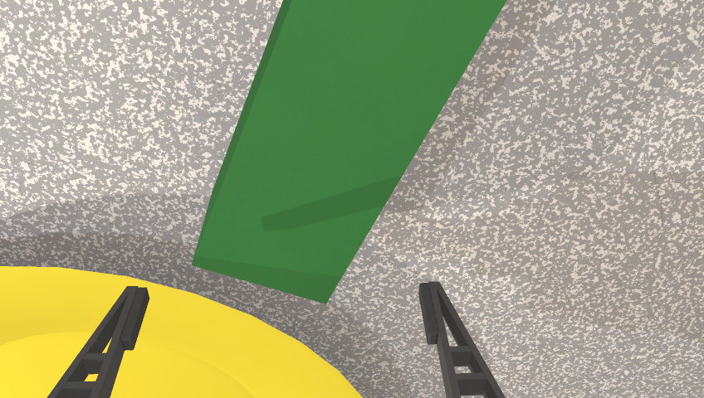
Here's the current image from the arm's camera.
**Question:** I need to center on the block near 332,133. Shift left or right?
**Answer:** Right.

**Question:** fingertips to the block near 332,133, forward component along the approach axis only?
**Answer:** Roughly 0.4 inches.

**Question:** The surface at 364,36: nearer than 4 inches to the end effector's fingertips?
**Answer:** Yes.

**Question:** how far left-right is the surface at 443,254 relative to the hand
**Answer:** 1.9 inches to the right.

**Question:** Which way is the surface at 133,284 from the fingertips, left or right, and how far?
**Answer:** 1.9 inches to the left.

**Question:** Tell me the along-axis distance from the gripper's tips to the surface at 133,284.
**Answer:** Roughly 1.1 inches.

**Question:** What advance is still needed to bring the fingertips level with the surface at 443,254?
**Answer:** Roughly 1.8 inches.

